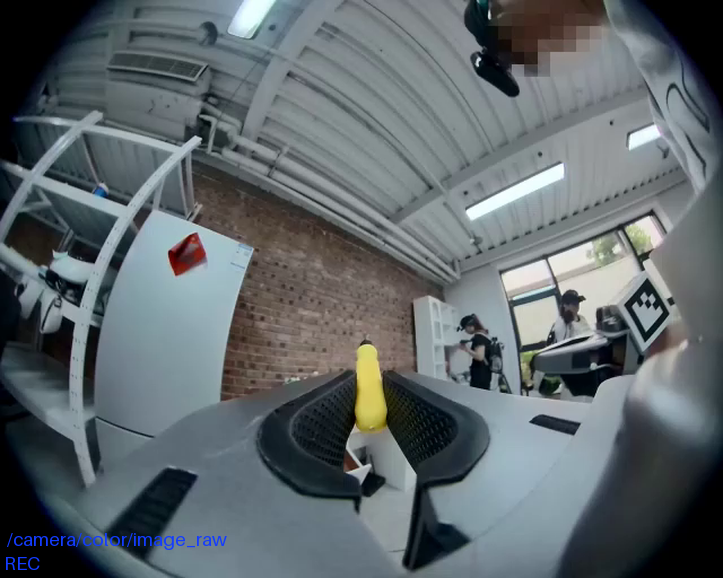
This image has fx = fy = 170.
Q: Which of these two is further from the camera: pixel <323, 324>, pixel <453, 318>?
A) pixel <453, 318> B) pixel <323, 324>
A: A) pixel <453, 318>
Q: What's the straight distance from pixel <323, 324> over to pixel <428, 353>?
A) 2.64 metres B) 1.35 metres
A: B) 1.35 metres
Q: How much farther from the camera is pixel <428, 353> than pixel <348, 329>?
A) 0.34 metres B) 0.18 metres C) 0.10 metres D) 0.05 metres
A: A) 0.34 metres
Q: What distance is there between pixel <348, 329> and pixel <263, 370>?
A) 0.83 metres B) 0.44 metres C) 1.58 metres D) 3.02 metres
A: A) 0.83 metres
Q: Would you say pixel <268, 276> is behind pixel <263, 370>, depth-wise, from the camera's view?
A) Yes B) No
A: A) Yes
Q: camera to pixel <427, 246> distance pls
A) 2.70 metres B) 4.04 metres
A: A) 2.70 metres
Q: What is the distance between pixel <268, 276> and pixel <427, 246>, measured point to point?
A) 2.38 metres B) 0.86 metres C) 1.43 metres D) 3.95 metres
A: A) 2.38 metres
